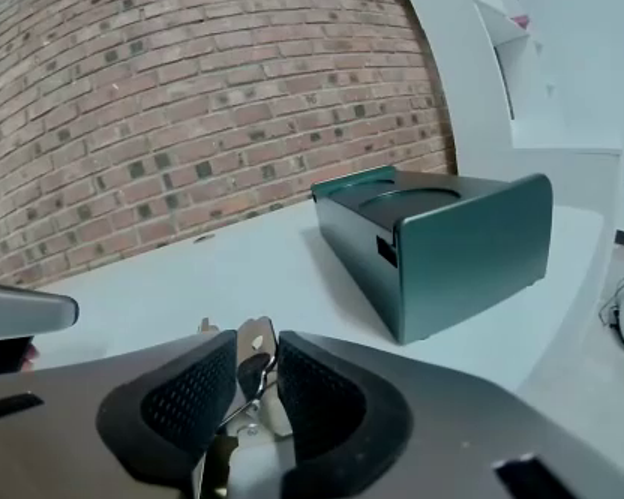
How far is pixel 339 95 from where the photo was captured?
2.104 ft

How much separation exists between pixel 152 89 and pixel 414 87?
3.079 ft

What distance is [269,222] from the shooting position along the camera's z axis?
0.518 meters

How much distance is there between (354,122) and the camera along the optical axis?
2.257ft

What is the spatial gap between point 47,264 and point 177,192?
0.495m

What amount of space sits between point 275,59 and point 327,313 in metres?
0.705

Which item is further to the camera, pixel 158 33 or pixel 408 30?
pixel 408 30

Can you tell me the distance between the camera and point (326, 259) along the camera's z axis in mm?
284

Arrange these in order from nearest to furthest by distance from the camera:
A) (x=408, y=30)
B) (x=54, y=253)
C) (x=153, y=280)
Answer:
(x=153, y=280)
(x=54, y=253)
(x=408, y=30)

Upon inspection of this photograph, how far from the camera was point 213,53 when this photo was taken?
447 millimetres

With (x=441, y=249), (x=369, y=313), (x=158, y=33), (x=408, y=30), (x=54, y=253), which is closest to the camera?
(x=441, y=249)

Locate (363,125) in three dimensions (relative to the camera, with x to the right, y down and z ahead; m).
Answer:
(0.190, -0.410, 0.705)

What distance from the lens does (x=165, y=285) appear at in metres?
0.304

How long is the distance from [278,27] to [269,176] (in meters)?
0.482

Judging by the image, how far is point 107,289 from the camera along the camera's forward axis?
0.320 metres

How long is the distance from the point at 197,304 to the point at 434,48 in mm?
1132

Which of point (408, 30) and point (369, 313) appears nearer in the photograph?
point (369, 313)

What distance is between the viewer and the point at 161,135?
1.503 feet

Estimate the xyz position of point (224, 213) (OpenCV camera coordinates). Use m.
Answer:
(-0.244, -0.099, 0.593)

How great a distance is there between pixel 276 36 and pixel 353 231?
0.708 m

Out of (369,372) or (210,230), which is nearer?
(369,372)

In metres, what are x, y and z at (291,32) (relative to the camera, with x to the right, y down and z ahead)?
(-0.023, -0.669, 0.518)

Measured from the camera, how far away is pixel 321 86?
0.608m
